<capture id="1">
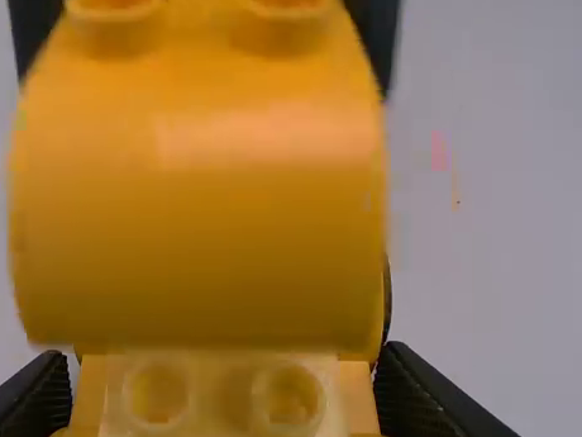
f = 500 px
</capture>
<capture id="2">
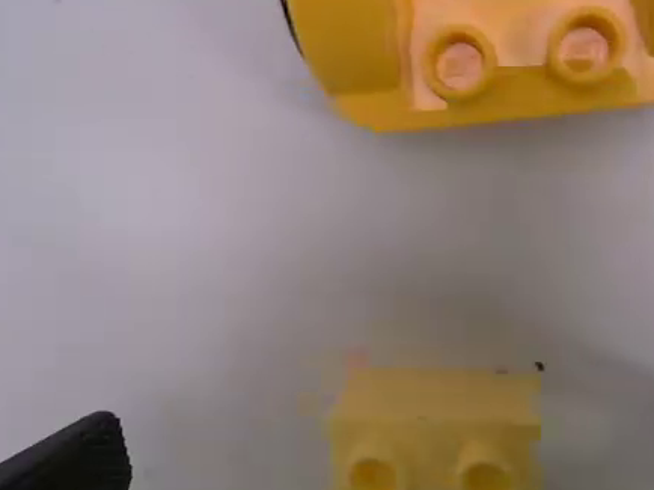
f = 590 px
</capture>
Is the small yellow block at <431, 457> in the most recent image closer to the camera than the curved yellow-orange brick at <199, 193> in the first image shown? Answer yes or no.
no
